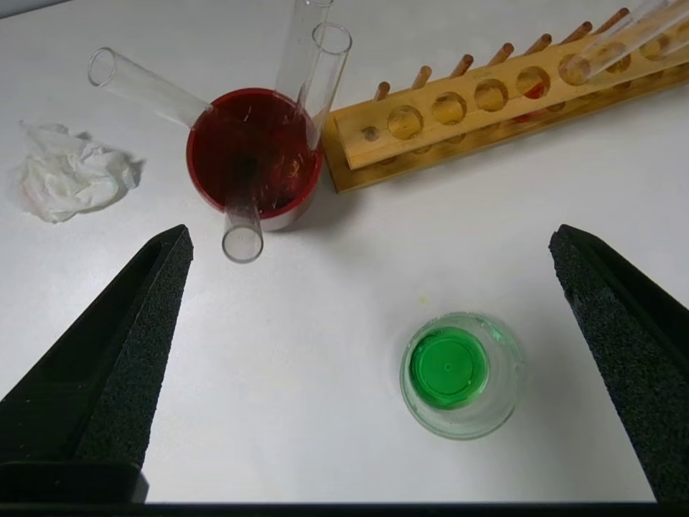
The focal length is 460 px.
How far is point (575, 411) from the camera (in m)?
0.36
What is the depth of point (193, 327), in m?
0.36
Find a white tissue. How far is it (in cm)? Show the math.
Pixel: (73, 174)
Edge pixels: (17, 166), (132, 188)
Apparent size = √((132 − 17)² + (188 − 166)²) = 117 px
True size ≈ 8.8 cm
Distance from the camera = focal length × true size / apparent size = 460 × 8.8 / 117 = 34.6 cm
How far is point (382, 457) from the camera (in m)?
0.36
